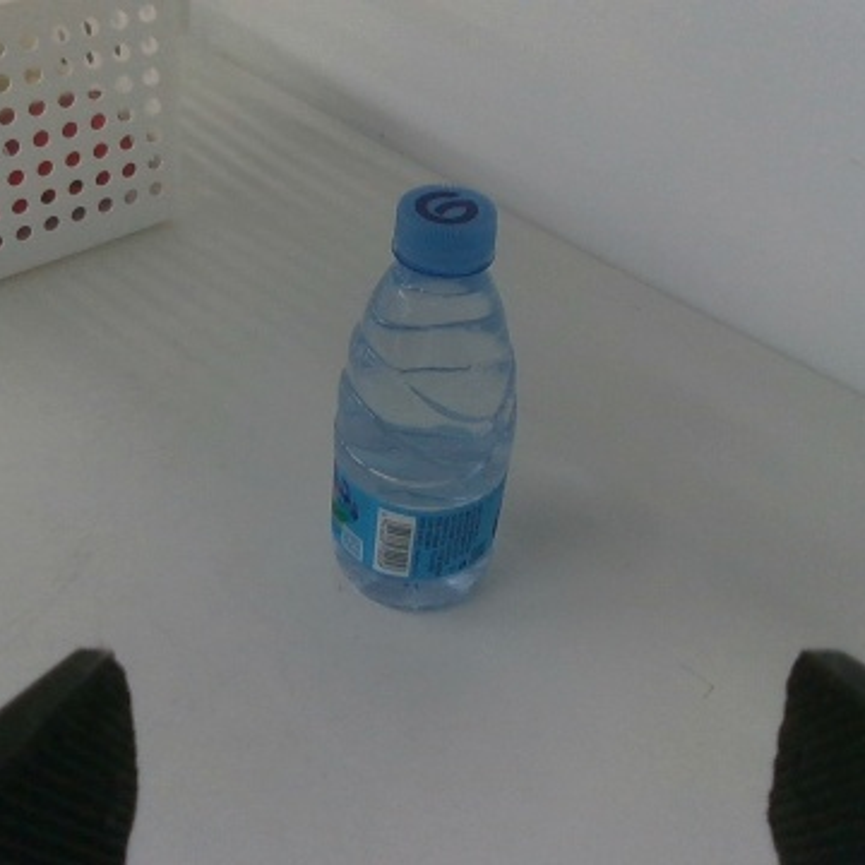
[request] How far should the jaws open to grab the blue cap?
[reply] About 0.031 metres across.
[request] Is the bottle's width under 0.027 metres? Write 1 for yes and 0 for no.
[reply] 0
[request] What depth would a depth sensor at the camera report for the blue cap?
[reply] The camera is 0.334 metres from the blue cap.
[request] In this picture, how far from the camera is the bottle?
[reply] Approximately 0.353 metres.
